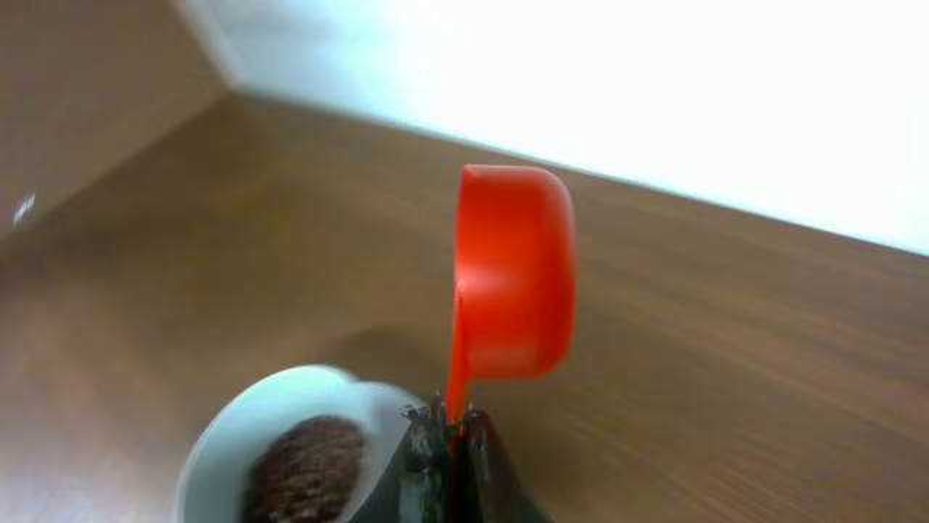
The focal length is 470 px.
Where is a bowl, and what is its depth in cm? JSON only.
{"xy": [311, 391], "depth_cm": 30.9}
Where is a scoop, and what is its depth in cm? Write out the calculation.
Position in the image: (514, 237)
Edge pixels: (508, 377), (521, 167)
Apparent size = √((521 - 508)² + (377 - 167)²) = 210 px
True size ≈ 5.1 cm
Distance = focal length · true size / apparent size = 470 · 5.1 / 210 = 11.4 cm
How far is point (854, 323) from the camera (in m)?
0.317
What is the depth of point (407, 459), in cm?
7.0
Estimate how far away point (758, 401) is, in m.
0.299
